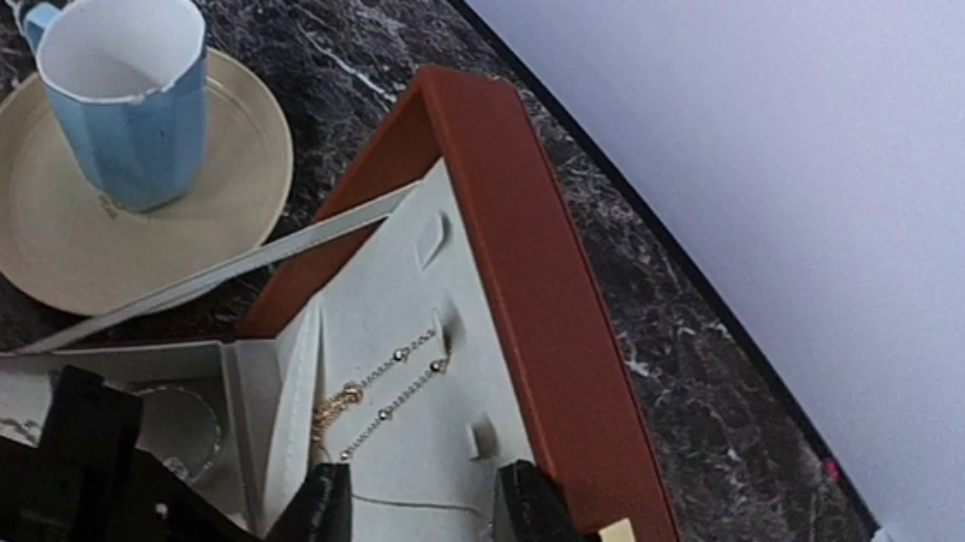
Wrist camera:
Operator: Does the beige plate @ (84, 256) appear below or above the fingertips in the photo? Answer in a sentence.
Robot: The beige plate @ (84, 256) appears above the fingertips in the photo.
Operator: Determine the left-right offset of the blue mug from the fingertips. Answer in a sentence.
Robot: The lateral move that lines the hand up with the blue mug is 0.166m to the left.
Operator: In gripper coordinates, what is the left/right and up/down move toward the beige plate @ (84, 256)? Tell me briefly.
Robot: Move 0.191m to the left and 0.074m down.
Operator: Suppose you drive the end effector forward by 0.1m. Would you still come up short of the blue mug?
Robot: Yes.
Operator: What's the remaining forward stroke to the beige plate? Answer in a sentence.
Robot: The axial distance from the jaws to the beige plate is 0.186m.
